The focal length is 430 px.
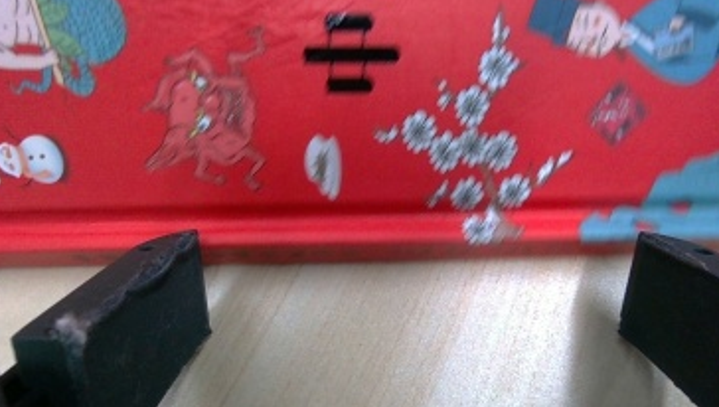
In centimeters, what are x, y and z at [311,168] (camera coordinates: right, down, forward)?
(-1.0, -0.7, 8.8)

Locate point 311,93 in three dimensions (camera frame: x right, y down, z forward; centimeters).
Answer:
(-0.9, -2.2, 8.6)

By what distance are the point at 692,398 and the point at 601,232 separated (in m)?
0.033

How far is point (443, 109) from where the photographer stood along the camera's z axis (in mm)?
85

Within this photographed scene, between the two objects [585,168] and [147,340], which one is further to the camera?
[585,168]

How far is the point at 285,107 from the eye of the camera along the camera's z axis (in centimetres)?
8.6

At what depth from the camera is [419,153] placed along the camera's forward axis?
0.087m

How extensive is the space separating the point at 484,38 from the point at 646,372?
0.078m

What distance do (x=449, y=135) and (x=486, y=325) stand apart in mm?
43

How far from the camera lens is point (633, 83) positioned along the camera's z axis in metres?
0.084

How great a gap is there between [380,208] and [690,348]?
2.32 inches

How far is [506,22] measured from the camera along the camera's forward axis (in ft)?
0.273

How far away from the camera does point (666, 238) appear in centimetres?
7.4

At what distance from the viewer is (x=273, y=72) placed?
8.5 cm

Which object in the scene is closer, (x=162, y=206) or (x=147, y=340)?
(x=147, y=340)

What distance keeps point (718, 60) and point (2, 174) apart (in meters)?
0.148

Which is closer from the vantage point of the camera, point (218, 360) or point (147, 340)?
point (147, 340)

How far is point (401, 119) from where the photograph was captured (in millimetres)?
86

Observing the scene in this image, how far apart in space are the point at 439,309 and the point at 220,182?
0.181ft

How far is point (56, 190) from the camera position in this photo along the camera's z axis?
92mm

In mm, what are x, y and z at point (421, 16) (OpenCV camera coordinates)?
(12, -36, 83)
